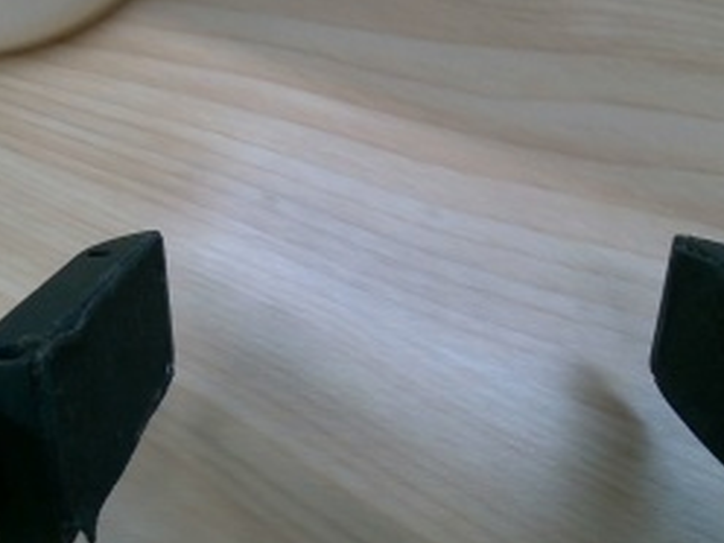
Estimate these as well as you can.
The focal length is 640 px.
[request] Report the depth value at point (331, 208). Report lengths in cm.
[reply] 13.0 cm
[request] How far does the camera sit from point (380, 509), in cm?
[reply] 10.3 cm
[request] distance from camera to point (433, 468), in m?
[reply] 0.106 m
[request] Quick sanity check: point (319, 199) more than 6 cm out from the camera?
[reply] yes
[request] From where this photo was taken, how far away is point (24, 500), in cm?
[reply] 6.5 cm
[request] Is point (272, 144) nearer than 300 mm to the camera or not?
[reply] yes
